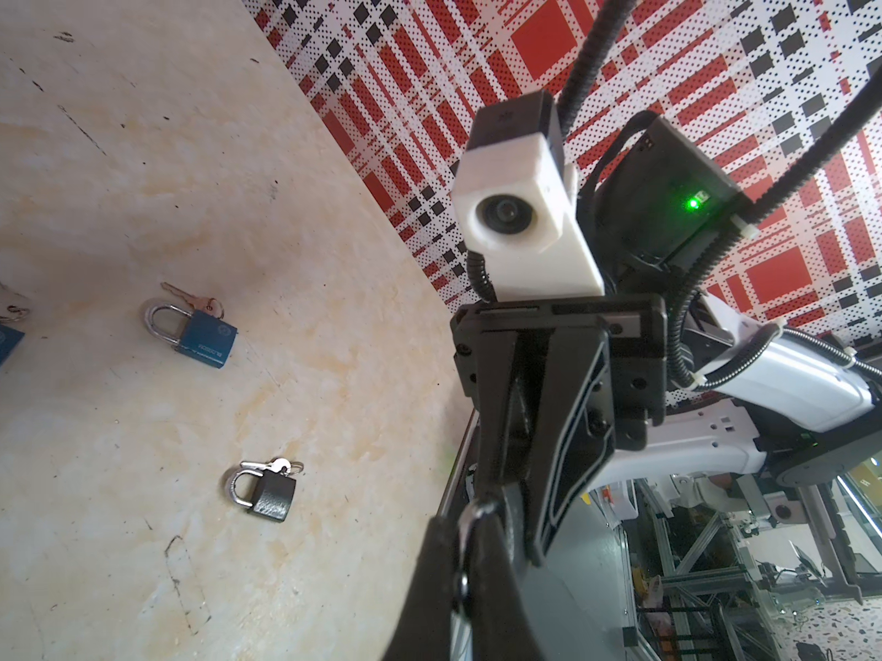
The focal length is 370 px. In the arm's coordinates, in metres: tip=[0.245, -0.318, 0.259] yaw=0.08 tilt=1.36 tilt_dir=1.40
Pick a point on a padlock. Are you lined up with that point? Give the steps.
Padlock: at (206, 338)
Going straight down, the gripper lands at: (121, 649)
Offset right in the picture ≈ -0.045 m (as if seen from straight overhead; perspective puts the point's pixel right of the landing spot)
Offset up in the picture ≈ 0.180 m
Picture right, in the arm's axes = (cos(yaw), sin(yaw)) = (cos(0.08), sin(0.08)) = (0.997, 0.080)
Picture up, in the arm's axes = (-sin(yaw), cos(yaw)) = (-0.080, 0.997)
Move = offset right · picture right + offset up · picture up = -0.045 · (0.997, 0.080) + 0.180 · (-0.080, 0.997) = (-0.059, 0.176) m
Goal = tip + move = (0.245, -0.318) + (-0.059, 0.176) = (0.186, -0.142) m
Distance to move = √((-0.059)² + 0.176²) = 0.186 m
Lined up (within 0.02 m)? 0.186 ≥ 0.02, so no
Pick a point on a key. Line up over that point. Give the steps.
Key: at (202, 304)
Going straight down, the gripper lands at: (121, 649)
Offset right in the picture ≈ -0.060 m (as if seen from straight overhead; perspective puts the point's pixel right of the landing spot)
Offset up in the picture ≈ 0.213 m
Picture right, in the arm's axes = (cos(yaw), sin(yaw)) = (cos(0.08), sin(0.08)) = (0.997, 0.080)
Picture up, in the arm's axes = (-sin(yaw), cos(yaw)) = (-0.080, 0.997)
Move = offset right · picture right + offset up · picture up = -0.060 · (0.997, 0.080) + 0.213 · (-0.080, 0.997) = (-0.077, 0.208) m
Goal = tip + move = (0.245, -0.318) + (-0.077, 0.208) = (0.168, -0.110) m
Distance to move = √((-0.077)² + 0.208²) = 0.222 m
Lined up already (within 0.02 m)? 0.222 ≥ 0.02, so no
